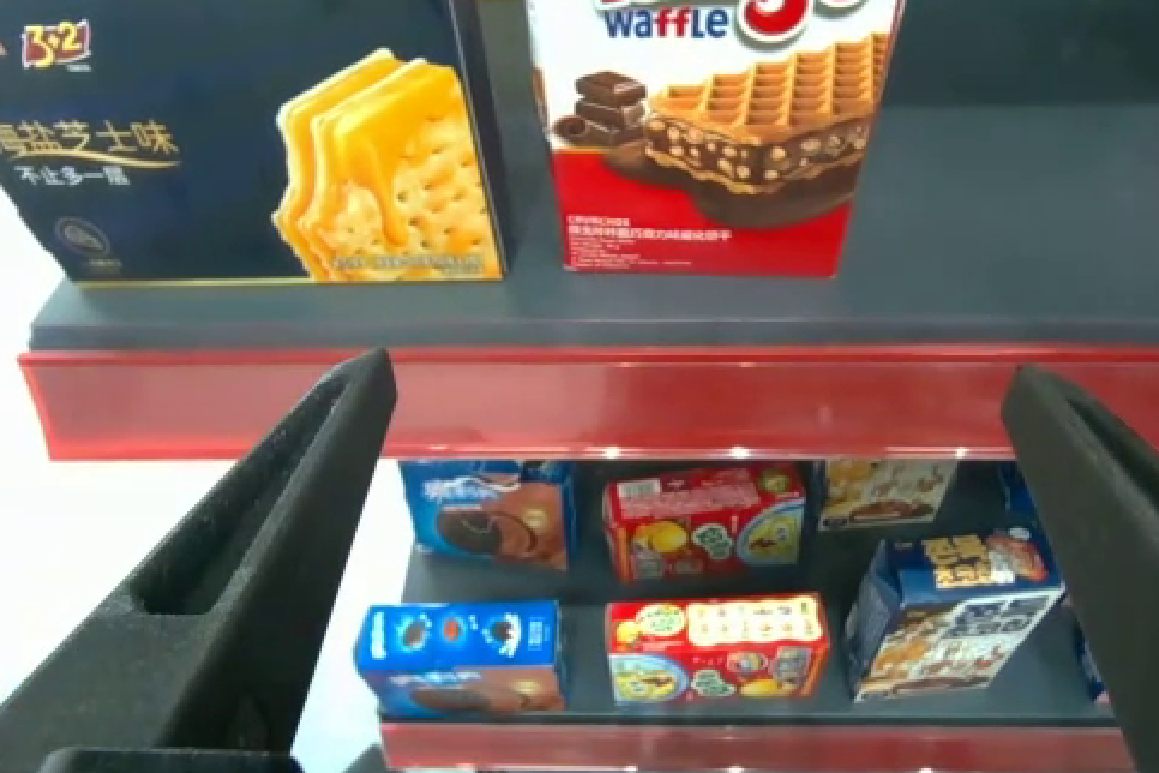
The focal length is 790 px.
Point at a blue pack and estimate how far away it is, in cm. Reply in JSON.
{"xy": [452, 658], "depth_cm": 47.6}
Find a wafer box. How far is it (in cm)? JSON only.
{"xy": [709, 85], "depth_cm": 20.4}
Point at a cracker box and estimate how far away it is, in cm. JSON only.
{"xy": [723, 646], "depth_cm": 47.6}
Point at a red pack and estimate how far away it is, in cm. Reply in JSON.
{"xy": [709, 519], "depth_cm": 53.9}
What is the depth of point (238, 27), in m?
0.20
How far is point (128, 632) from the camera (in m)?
0.07
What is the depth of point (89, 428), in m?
0.26
